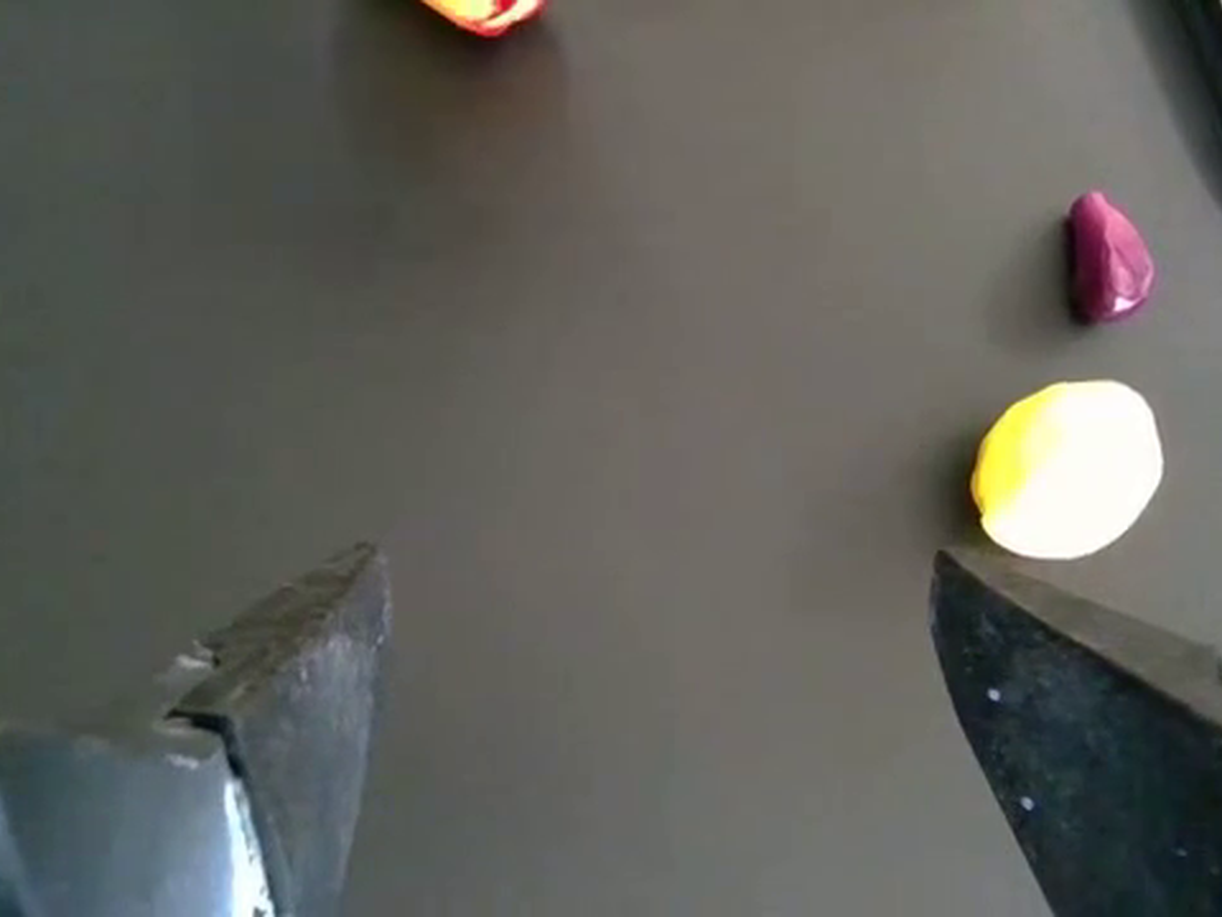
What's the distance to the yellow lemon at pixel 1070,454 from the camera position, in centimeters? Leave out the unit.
25.5
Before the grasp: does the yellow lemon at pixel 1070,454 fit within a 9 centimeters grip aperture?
yes
